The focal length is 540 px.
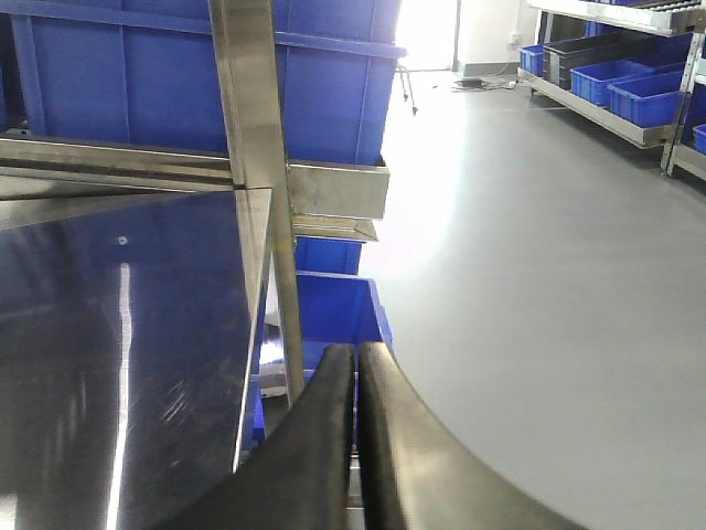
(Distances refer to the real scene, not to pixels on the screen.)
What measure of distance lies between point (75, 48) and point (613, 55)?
12.157ft

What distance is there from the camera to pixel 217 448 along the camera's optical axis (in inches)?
11.69

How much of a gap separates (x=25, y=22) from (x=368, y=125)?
0.42 metres

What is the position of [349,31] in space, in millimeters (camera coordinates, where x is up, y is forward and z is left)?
(268, 681, 3)

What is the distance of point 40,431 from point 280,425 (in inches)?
11.42

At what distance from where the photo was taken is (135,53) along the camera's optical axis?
2.177ft

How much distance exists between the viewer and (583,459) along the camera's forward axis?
4.133 ft

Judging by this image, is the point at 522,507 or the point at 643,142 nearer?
the point at 522,507

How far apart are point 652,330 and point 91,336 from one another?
67.32 inches

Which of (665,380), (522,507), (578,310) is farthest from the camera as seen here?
(578,310)

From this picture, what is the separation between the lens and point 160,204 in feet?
1.98

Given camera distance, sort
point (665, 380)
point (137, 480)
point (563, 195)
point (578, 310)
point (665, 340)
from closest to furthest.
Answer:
point (137, 480) → point (665, 380) → point (665, 340) → point (578, 310) → point (563, 195)

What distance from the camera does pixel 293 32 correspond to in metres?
0.67

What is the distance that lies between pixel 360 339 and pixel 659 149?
265.6 cm

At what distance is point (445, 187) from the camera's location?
9.102ft

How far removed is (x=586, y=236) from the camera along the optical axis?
2.26 metres

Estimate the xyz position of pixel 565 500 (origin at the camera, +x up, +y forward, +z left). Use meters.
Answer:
(-0.537, 1.164, -0.451)

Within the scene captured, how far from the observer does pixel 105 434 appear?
306 millimetres

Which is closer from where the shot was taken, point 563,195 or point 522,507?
point 522,507

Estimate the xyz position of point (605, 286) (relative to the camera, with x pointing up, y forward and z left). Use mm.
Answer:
(-138, 1913, -880)

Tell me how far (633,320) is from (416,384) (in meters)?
0.76

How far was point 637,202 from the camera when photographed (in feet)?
8.35

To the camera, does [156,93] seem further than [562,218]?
No
